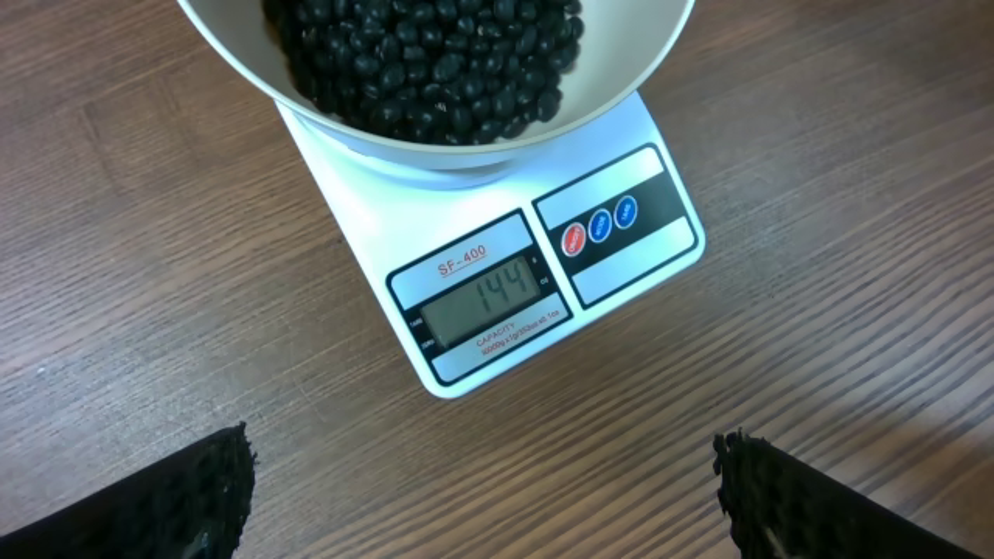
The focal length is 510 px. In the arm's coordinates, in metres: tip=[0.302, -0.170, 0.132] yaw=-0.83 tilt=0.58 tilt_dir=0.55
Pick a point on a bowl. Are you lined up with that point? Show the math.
Bowl: pixel (632, 25)
Spot straight below the gripper: (459, 389)
Offset right in the picture ≈ 0.058 m
Offset up in the picture ≈ 0.138 m
Picture right, in the arm's axes = (cos(yaw), sin(yaw)) = (cos(-0.83), sin(-0.83)) = (0.675, -0.738)
Picture up, in the arm's axes = (-sin(yaw), cos(yaw)) = (0.738, 0.675)
Move = offset right × picture right + offset up × picture up = 0.058 × (0.675, -0.738) + 0.138 × (0.738, 0.675) = (0.141, 0.050) m
Goal = tip + move = (0.302, -0.170) + (0.141, 0.050) = (0.443, -0.120) m
Distance to move = √(0.141² + 0.050²) = 0.150 m
Lined up (within 0.02 m)? 0.150 ≥ 0.02, so no
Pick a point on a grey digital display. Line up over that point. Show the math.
Grey digital display: pixel (502, 289)
Spot straight below the gripper: (459, 389)
Offset right in the picture ≈ 0.019 m
Offset up in the picture ≈ 0.044 m
Picture right, in the arm's axes = (cos(yaw), sin(yaw)) = (cos(-0.83), sin(-0.83)) = (0.675, -0.738)
Picture up, in the arm's axes = (-sin(yaw), cos(yaw)) = (0.738, 0.675)
Move = offset right × picture right + offset up × picture up = 0.019 × (0.675, -0.738) + 0.044 × (0.738, 0.675) = (0.045, 0.016) m
Goal = tip + move = (0.302, -0.170) + (0.045, 0.016) = (0.347, -0.154) m
Distance to move = √(0.045² + 0.016²) = 0.048 m
Lined up to begin with (within 0.02 m)? 0.048 ≥ 0.02, so no
